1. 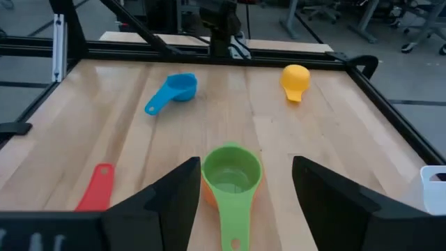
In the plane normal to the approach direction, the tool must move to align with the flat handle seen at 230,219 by 4 millimeters to the left and 126 millimeters down.
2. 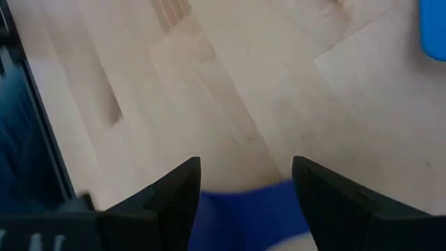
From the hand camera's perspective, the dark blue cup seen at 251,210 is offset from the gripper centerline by 43 millimeters down.
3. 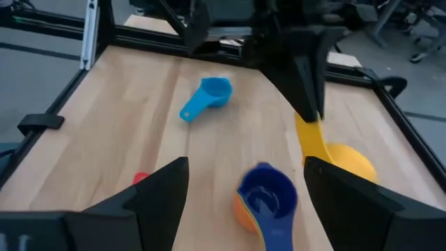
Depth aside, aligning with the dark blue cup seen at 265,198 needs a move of 49 millimeters to the right and 154 millimeters down.
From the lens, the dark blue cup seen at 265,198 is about 325 millimeters away.
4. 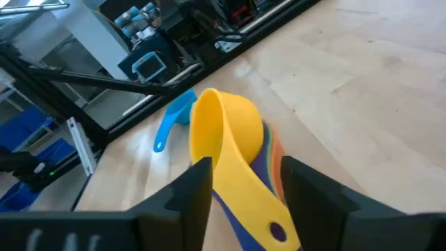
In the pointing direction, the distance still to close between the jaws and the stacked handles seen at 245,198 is 6 millimeters.
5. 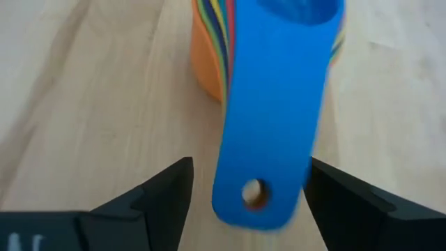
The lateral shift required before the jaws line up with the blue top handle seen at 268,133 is 4 millimeters to the right.
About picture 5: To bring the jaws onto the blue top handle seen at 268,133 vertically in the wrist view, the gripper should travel 28 millimeters up.
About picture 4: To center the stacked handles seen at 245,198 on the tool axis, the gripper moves 1 millimeter to the right and 25 millimeters down.
